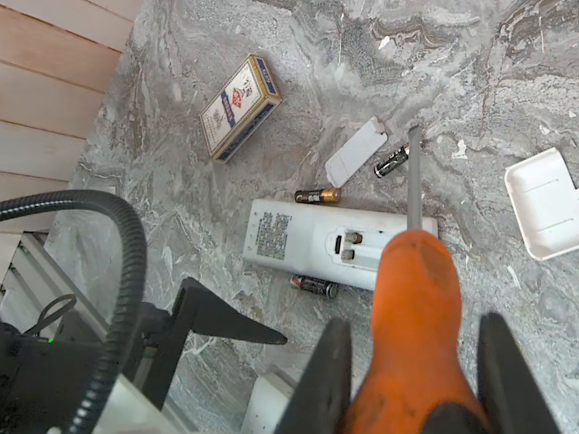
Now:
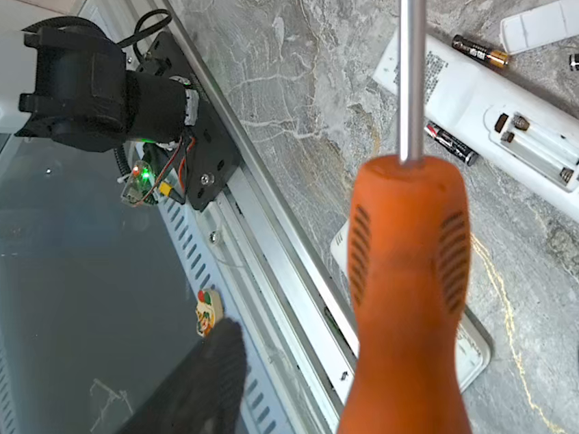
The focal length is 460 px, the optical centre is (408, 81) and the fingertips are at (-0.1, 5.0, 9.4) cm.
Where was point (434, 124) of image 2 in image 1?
[296, 275]
